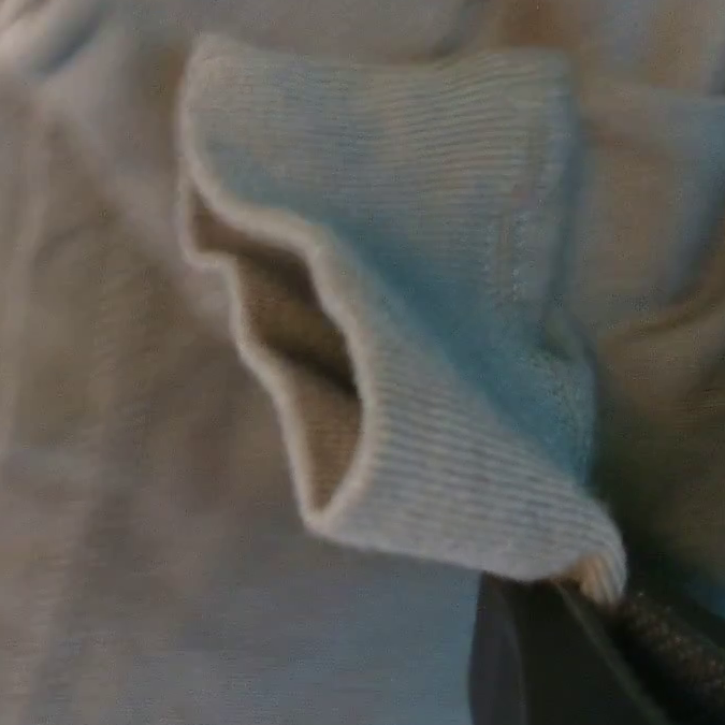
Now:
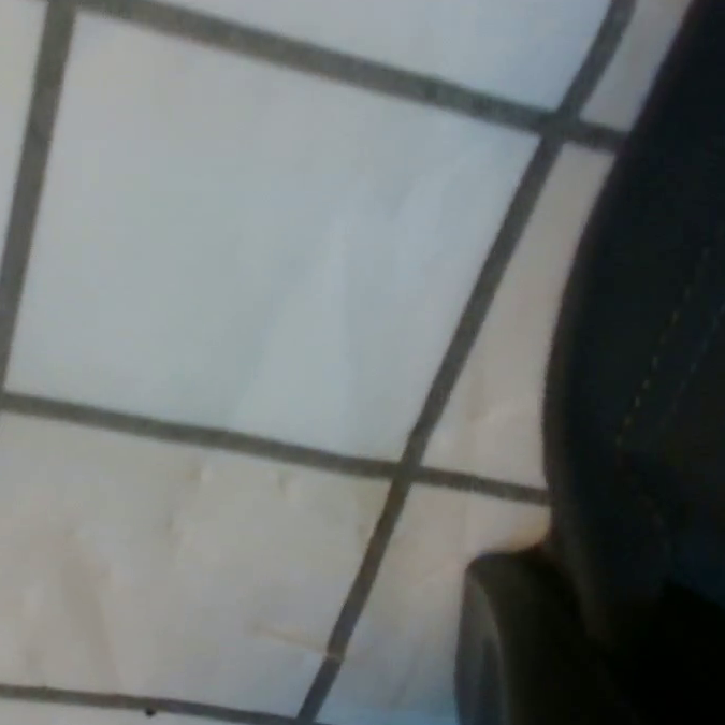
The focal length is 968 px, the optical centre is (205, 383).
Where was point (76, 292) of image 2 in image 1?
out of view
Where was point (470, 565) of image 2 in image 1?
on the gripper
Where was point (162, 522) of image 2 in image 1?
out of view
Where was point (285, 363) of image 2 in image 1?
out of view
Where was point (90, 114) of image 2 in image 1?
out of view
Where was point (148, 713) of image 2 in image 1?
out of view
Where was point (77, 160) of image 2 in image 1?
out of view
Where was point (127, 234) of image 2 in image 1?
out of view
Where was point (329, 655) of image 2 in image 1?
out of view
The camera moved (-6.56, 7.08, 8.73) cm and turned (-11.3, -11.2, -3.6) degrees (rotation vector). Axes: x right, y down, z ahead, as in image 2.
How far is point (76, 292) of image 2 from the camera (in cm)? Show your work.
In image 1: out of view, so can't triangulate
Depth by eye ~ 10.1 cm
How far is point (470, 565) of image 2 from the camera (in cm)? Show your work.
In image 1: it moves with the camera, so can't triangulate
Depth by eye ~ 11.8 cm
